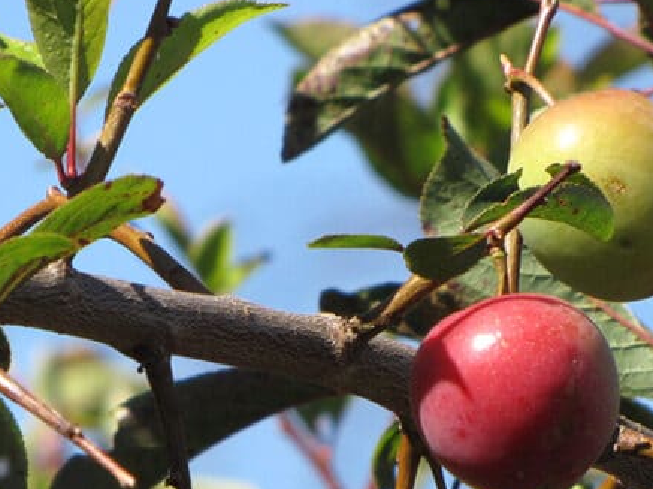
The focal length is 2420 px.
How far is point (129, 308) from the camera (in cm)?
33.4
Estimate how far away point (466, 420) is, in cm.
34.1
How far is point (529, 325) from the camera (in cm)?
34.4
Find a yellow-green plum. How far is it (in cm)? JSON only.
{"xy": [629, 187], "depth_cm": 36.7}
